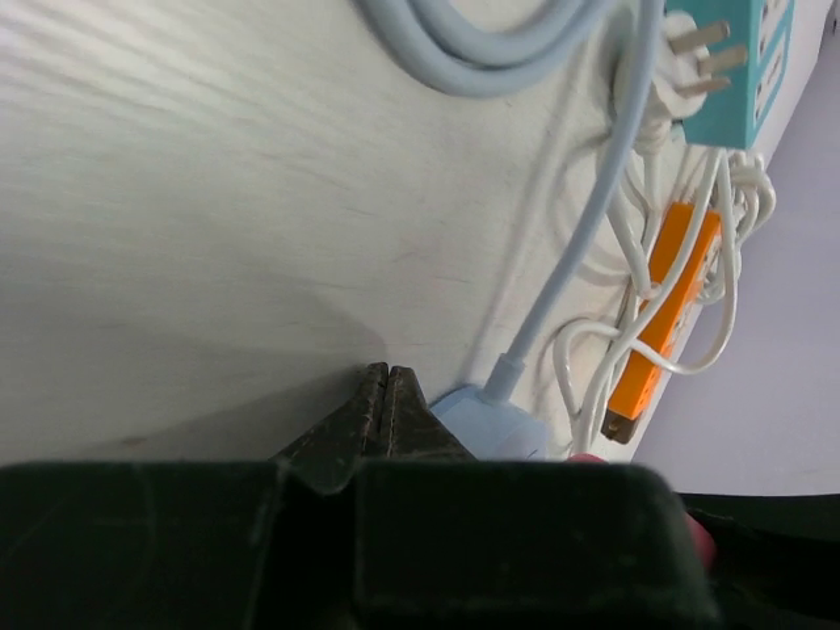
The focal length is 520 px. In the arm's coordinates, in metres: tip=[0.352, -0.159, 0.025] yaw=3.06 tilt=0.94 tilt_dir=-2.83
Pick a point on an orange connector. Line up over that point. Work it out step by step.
Orange connector: at (631, 397)
Spot straight below the gripper: (376, 369)
Offset right in the image ≈ 0.237 m
Offset up in the image ≈ -0.156 m
Image right, in the arm's axes = (cos(yaw), sin(yaw)) = (cos(3.06), sin(3.06)) = (-0.997, 0.082)
Image up, in the arm's axes = (-sin(yaw), cos(yaw)) = (-0.082, -0.997)
Move = offset right × image right + offset up × image up = 0.237 × (-0.997, 0.082) + (-0.156) × (-0.082, -0.997) = (-0.223, 0.175) m
Goal = tip + move = (0.352, -0.159) + (-0.223, 0.175) = (0.129, 0.016) m
Length of the move = √((-0.223)² + 0.175²) = 0.283 m
Lined up already (within 0.02 m)? 0.283 ≥ 0.02, so no
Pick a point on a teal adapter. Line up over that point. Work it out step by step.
Teal adapter: at (730, 118)
Spot straight below the gripper: (376, 369)
Offset right in the image ≈ 0.215 m
Offset up in the image ≈ 0.042 m
Image right, in the arm's axes = (cos(yaw), sin(yaw)) = (cos(3.06), sin(3.06)) = (-0.997, 0.082)
Image up, in the arm's axes = (-sin(yaw), cos(yaw)) = (-0.082, -0.997)
Move = offset right × image right + offset up × image up = 0.215 × (-0.997, 0.082) + 0.042 × (-0.082, -0.997) = (-0.218, -0.024) m
Goal = tip + move = (0.352, -0.159) + (-0.218, -0.024) = (0.134, -0.183) m
Length of the move = √((-0.218)² + (-0.024)²) = 0.219 m
Lined up already (within 0.02 m)? 0.219 ≥ 0.02, so no
